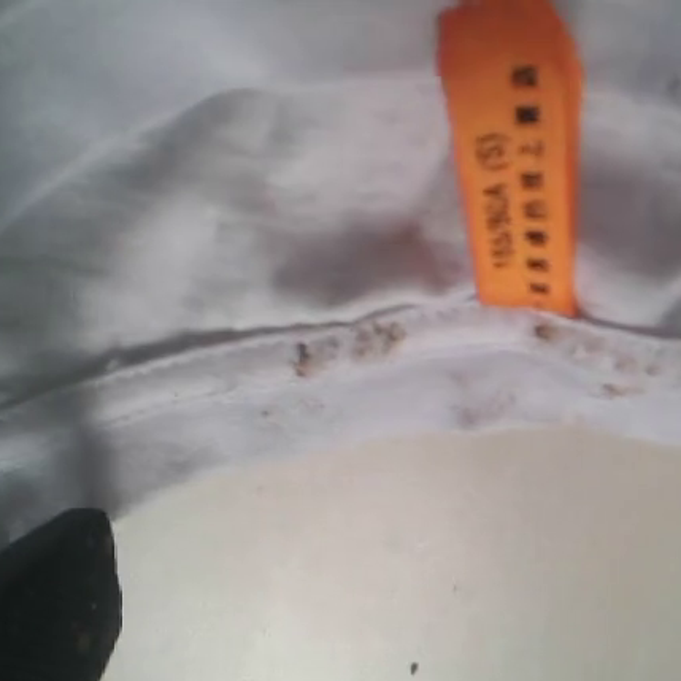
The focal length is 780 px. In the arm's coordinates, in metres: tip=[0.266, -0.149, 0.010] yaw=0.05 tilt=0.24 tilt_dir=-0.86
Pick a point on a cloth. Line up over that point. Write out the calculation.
Cloth: pixel (197, 262)
Spot straight below the gripper: (404, 466)
Offset right in the picture ≈ -0.030 m
Offset up in the picture ≈ 0.042 m
Picture right, in the arm's axes = (cos(yaw), sin(yaw)) = (cos(0.05), sin(0.05)) = (0.999, 0.050)
Picture up, in the arm's axes = (-sin(yaw), cos(yaw)) = (-0.050, 0.999)
Move = offset right × picture right + offset up × picture up = -0.030 × (0.999, 0.050) + 0.042 × (-0.050, 0.999) = (-0.032, 0.040) m
Target = tip + move = (0.266, -0.149) + (-0.032, 0.040) = (0.234, -0.109) m
Length of the move = √((-0.032)² + 0.040²) = 0.051 m
Lined up before moving (within 0.02 m)? 0.051 ≥ 0.02, so no
